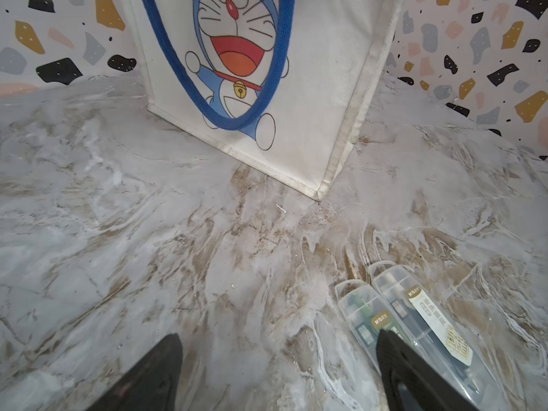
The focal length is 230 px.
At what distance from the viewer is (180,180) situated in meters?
0.307

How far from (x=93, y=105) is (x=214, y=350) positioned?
397 millimetres

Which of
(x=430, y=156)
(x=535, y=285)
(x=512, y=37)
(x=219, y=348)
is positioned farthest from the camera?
(x=512, y=37)

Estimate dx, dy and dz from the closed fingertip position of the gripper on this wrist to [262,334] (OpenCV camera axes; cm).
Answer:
(-1.3, 5.7, 11.6)

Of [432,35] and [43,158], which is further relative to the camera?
[432,35]

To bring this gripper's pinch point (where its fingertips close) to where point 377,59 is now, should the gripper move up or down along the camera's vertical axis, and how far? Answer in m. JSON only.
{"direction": "up", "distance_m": 0.165}

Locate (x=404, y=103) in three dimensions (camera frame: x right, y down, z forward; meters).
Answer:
(0.277, -0.201, 0.488)

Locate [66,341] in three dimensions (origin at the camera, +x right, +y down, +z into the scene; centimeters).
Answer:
(-17.2, 10.6, 19.4)

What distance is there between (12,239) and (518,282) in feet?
1.850

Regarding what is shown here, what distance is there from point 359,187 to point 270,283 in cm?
18.6

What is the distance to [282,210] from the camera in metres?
0.295

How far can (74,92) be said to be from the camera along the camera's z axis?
1.285ft

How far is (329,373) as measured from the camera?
19.5 cm

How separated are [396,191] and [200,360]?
313 mm

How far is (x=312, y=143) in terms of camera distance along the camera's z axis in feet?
0.883

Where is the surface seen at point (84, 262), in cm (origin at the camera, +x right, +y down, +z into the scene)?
(-18.7, 5.3, 23.4)

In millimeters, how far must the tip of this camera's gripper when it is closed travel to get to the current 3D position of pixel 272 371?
128

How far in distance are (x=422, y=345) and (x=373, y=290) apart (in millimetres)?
59

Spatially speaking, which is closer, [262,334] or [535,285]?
[262,334]

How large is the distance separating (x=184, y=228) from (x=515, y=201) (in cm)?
48.8

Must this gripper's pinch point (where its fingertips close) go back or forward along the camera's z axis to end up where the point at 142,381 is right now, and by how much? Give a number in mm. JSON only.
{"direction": "back", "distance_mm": 25}

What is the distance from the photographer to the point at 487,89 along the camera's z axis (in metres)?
0.489

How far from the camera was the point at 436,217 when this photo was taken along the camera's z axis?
31.3 centimetres

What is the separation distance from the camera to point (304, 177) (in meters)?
0.308

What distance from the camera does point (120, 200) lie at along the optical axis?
0.919 ft

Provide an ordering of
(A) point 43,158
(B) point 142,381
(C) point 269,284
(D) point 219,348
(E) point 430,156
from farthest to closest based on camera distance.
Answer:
1. (E) point 430,156
2. (A) point 43,158
3. (C) point 269,284
4. (D) point 219,348
5. (B) point 142,381
